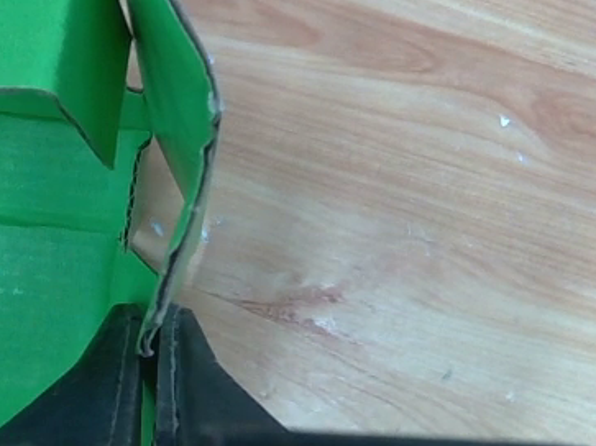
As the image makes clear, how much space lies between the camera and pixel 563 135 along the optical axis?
176 mm

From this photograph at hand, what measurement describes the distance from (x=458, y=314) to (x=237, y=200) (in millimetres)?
56

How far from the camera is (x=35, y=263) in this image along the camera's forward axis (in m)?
0.150

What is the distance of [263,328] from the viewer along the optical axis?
161 millimetres

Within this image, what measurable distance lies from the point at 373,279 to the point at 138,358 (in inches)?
2.82

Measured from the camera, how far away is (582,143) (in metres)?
0.176

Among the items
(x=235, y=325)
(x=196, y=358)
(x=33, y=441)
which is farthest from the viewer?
(x=235, y=325)

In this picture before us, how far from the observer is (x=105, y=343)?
11.5 cm

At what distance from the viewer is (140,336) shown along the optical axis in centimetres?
11.9

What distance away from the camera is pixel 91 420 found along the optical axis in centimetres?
8.2

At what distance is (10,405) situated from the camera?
14.8 cm

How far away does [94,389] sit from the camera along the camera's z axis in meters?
0.094

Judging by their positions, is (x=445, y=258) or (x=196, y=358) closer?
(x=196, y=358)

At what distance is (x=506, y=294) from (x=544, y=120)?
4.0 cm

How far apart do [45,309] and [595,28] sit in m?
0.140

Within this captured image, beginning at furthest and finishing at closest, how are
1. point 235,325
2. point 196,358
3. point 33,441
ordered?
point 235,325 → point 196,358 → point 33,441

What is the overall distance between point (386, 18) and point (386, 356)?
3.03 inches

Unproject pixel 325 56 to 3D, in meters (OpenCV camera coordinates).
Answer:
(0.005, -0.038, 0.167)

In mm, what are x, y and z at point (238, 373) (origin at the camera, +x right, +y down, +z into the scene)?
(-14, 34, 160)

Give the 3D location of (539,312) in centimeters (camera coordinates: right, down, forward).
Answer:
(5.3, 2.0, 17.3)

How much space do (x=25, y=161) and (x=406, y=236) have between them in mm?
88

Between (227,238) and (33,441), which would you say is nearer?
(33,441)

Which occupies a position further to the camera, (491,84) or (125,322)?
(491,84)
